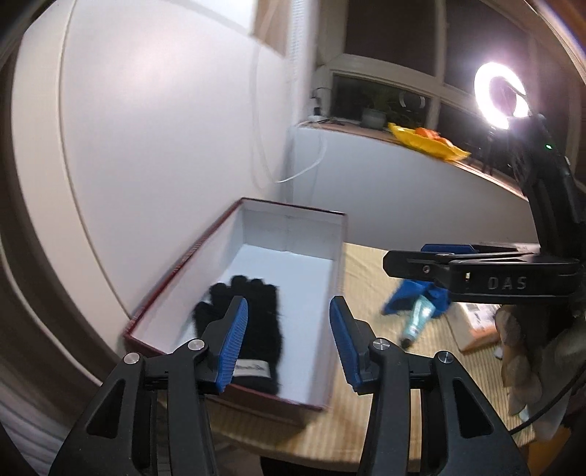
**From this vantage point, how far off is the spot at <356, 152>? (Unit: meters) Reply in plain English.**
Around 0.613 m.

**How far is the spot at <356, 152> from the spot at <440, 342>? (Unit: meters) Reply in plain English.**
Straight line: 0.551 m.

**Is the spot at <321, 327> at less than 0.48 m from the camera? (yes/no)**
Yes

**the depth at the spot at <440, 342>? (Unit: meters) Reply in plain English.**
About 0.268 m from the camera.

**Give the depth of the spot at <316, 185> relative to the camera. (Unit: meters) Reply in plain English.**
That's 0.704 m.

